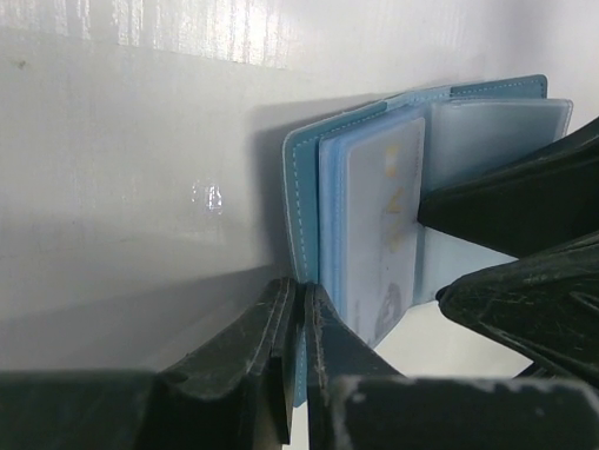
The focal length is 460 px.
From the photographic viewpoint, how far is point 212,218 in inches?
5.39

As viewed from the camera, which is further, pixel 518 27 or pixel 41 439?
pixel 518 27

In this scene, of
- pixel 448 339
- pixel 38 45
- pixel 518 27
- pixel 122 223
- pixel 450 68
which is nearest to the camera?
pixel 38 45

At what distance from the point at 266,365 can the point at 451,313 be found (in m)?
0.083

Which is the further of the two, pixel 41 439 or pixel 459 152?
pixel 459 152

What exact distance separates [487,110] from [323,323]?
5.46 inches

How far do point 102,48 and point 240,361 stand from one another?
76 millimetres

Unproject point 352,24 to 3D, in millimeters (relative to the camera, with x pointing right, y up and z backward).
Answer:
(17, 66, -153)

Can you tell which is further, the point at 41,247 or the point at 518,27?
the point at 518,27

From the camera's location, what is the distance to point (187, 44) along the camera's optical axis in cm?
11.8

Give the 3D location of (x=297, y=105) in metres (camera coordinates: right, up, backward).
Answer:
(-0.001, 0.038, -0.147)

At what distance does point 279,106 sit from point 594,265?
103mm

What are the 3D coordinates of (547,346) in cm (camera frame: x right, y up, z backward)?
(7.8, -3.8, -14.1)

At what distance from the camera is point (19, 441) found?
0.031 m

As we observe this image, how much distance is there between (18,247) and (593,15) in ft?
1.106

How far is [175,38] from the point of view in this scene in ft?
0.378

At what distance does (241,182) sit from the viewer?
0.140m

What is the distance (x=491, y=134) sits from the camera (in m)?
0.199

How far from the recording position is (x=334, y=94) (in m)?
0.156

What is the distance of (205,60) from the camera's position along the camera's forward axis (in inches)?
4.80

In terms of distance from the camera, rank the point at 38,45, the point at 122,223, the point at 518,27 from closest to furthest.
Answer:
the point at 38,45 < the point at 122,223 < the point at 518,27

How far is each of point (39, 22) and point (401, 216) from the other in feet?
0.445

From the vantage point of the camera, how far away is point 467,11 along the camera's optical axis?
19.4cm
